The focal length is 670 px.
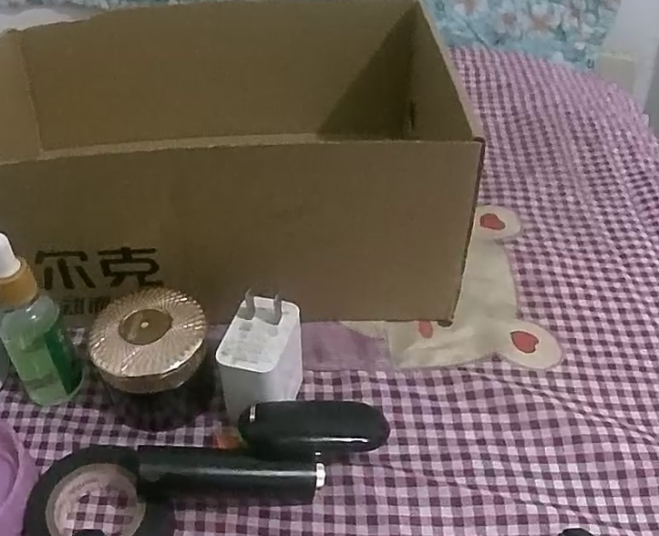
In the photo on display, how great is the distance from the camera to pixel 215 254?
32.8cm

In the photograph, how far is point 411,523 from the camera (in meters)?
0.27

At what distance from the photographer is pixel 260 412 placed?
10.91 inches

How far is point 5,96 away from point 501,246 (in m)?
0.35

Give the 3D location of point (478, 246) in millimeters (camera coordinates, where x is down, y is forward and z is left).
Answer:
(-14, 412, -90)

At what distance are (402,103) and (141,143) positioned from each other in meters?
0.20

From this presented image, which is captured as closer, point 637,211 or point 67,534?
point 67,534

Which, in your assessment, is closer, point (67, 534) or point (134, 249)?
point (67, 534)

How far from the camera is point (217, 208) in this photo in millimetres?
309

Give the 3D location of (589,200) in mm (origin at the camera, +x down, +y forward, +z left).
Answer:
(-52, 455, -180)

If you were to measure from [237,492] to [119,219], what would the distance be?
0.14 m

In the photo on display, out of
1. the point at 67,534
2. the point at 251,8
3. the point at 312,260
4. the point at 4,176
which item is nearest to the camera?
the point at 67,534

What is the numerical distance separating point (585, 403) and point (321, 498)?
0.462ft

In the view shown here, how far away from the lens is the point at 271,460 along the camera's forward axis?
269 millimetres

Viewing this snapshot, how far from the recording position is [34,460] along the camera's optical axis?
29.5 centimetres

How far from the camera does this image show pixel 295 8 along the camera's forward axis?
0.45 metres

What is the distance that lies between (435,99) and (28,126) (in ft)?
0.99

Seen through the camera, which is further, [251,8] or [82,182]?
[251,8]

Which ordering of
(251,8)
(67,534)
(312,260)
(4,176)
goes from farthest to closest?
(251,8)
(312,260)
(4,176)
(67,534)

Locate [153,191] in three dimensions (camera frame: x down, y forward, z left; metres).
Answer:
(-0.036, 0.302, 0.079)

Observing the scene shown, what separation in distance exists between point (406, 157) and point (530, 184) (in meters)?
0.21

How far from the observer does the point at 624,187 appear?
0.47m

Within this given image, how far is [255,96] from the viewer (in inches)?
19.22
